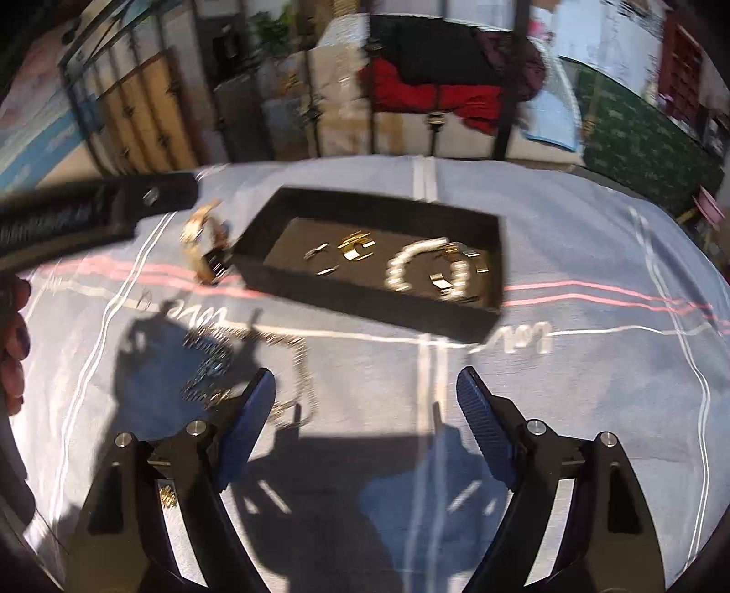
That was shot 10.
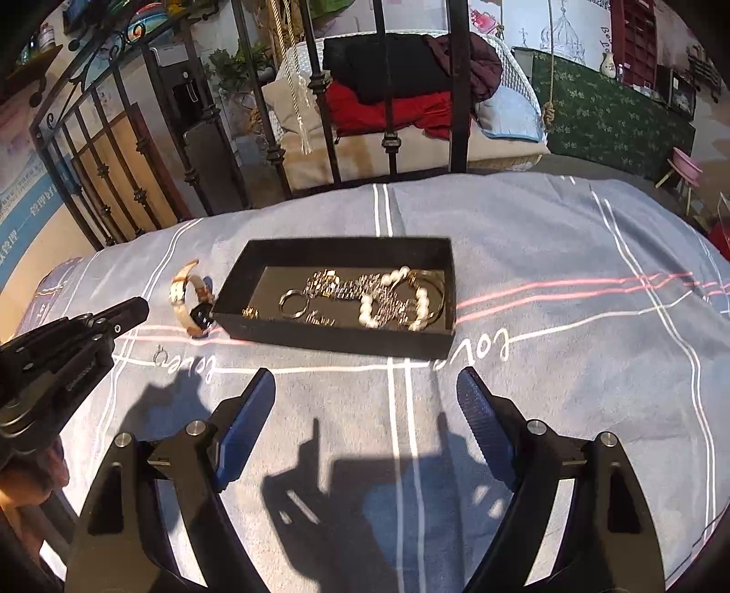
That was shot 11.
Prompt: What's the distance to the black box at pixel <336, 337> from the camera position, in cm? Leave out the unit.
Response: 20.0

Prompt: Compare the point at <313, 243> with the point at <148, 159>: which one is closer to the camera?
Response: point at <313, 243>

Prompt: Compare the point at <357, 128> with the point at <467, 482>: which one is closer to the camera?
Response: point at <467, 482>

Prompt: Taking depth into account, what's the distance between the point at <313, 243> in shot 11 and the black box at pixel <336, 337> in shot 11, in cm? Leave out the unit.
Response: 10.0

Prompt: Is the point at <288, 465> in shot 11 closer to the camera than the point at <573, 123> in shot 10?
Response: Yes.

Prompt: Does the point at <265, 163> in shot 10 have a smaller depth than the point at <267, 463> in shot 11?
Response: No.

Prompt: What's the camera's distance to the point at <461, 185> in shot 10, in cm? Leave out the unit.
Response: 27.7

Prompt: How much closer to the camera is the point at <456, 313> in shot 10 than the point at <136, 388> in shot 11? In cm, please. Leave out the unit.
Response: 4.6

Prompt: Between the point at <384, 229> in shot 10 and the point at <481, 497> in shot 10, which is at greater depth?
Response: point at <384, 229> in shot 10

